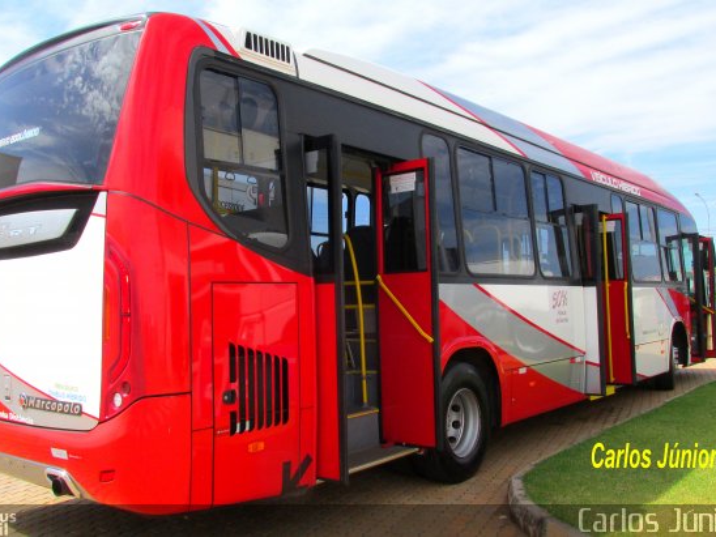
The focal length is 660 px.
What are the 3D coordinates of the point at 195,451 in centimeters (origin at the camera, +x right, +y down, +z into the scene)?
(-87, 98, 349)

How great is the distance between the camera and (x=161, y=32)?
12.1 ft

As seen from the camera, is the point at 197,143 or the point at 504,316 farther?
the point at 504,316

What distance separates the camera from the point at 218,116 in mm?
3906

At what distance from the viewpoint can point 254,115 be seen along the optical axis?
4.11 meters

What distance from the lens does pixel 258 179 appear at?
4070 mm

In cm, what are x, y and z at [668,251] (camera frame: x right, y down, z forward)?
(500, -27, 1077)

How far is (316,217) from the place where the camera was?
17.0 ft

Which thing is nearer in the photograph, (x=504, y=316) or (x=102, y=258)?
(x=102, y=258)

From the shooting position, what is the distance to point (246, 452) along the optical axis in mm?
3780

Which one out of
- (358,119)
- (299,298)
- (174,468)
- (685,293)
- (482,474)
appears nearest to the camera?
(174,468)

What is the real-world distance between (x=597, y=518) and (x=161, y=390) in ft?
9.93

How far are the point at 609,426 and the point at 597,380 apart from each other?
61 centimetres

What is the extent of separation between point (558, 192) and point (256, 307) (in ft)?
16.8

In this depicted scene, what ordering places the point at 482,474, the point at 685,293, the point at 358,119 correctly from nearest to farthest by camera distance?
the point at 358,119 → the point at 482,474 → the point at 685,293

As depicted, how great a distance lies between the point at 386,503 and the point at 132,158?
3.41m

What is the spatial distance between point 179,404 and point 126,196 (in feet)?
3.68

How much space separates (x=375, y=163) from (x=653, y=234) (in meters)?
6.64

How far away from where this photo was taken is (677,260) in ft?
36.4

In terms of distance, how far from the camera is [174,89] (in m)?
3.65

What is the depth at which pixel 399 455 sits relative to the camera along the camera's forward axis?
511 cm

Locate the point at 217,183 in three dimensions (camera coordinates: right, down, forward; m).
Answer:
(-0.82, -0.49, 3.81)

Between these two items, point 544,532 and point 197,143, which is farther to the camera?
point 544,532
